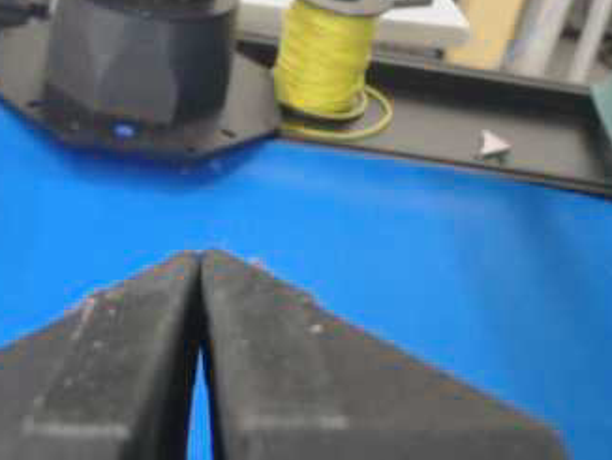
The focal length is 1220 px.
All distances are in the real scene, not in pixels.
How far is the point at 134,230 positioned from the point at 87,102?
112 millimetres

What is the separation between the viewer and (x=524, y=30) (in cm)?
275.2

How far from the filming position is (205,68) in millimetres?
777

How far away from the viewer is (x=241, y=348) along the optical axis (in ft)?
0.368

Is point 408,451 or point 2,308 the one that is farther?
point 2,308

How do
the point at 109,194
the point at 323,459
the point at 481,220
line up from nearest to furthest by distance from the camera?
1. the point at 323,459
2. the point at 109,194
3. the point at 481,220

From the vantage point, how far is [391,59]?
970 millimetres

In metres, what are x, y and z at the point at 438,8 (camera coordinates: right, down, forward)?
(0.127, -0.214, 1.196)

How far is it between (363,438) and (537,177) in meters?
0.799

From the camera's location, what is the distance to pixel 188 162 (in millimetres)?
773

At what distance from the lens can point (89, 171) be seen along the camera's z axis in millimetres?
747

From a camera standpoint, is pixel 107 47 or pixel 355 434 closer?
pixel 355 434

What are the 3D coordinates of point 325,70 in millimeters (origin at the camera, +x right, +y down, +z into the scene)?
(14, -112, 864)

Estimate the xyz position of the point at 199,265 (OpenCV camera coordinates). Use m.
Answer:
(-0.013, 0.004, 0.146)

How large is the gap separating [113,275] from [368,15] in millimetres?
297

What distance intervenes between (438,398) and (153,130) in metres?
0.687

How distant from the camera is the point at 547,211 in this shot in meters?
0.833

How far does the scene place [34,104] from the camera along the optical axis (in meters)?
0.777

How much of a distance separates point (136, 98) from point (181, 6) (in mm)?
64

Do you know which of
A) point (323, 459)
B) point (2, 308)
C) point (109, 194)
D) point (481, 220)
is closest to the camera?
point (323, 459)

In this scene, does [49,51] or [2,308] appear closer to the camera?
[2,308]

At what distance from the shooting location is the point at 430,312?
69.8 cm

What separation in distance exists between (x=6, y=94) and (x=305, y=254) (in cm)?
22.6
